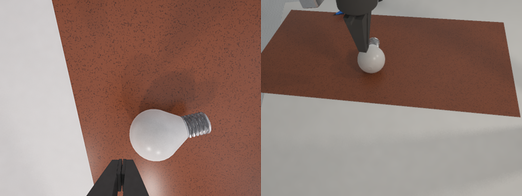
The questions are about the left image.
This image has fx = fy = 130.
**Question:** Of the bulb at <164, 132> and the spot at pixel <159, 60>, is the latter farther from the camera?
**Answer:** yep

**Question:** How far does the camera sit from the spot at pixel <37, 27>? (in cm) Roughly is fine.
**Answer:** around 15 centimeters

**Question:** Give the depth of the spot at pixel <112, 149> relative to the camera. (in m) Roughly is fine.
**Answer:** around 0.19 meters

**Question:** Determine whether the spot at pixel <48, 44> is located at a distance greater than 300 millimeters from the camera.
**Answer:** nope

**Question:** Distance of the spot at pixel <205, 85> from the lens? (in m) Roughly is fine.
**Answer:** around 0.17 meters

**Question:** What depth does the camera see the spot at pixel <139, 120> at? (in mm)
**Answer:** around 139 millimeters

